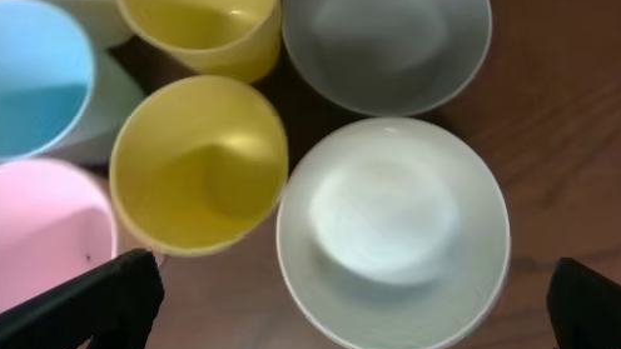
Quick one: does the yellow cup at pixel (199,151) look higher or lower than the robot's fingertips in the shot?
Higher.
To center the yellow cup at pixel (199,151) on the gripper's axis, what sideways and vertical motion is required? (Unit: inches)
left: 3.5; down: 1.4
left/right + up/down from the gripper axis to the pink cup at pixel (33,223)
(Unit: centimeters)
left: 16.5; down: 5.6
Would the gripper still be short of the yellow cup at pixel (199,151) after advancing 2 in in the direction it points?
Yes.
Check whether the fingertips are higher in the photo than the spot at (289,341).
Yes.
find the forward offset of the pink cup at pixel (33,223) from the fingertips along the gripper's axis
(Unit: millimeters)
100
